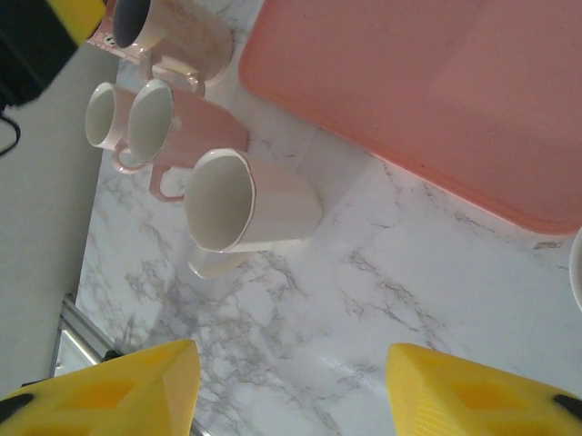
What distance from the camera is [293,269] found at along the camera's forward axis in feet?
1.216

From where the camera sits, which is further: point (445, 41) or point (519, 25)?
point (445, 41)

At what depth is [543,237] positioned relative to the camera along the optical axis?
9.54 inches

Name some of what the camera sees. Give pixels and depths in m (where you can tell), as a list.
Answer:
- pink mug (183, 132): 0.341 m
- smooth white mug (246, 204)

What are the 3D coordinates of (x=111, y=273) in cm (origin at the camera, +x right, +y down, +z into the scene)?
(-30.6, 9.0, 60.7)

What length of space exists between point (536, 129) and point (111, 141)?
438 millimetres

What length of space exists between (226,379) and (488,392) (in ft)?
1.302

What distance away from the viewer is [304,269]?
36.3 centimetres

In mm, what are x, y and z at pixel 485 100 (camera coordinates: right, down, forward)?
(147, -91, 269)

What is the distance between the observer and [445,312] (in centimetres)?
27.8

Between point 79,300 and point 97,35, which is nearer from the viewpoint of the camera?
point 97,35

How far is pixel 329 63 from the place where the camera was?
0.358 metres

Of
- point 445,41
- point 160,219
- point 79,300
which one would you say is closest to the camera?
point 445,41

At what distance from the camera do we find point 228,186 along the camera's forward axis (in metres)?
0.324

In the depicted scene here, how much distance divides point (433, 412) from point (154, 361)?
0.189 feet

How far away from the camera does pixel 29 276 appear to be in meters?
0.653

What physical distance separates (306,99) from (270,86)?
56mm

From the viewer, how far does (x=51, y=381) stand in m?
0.069
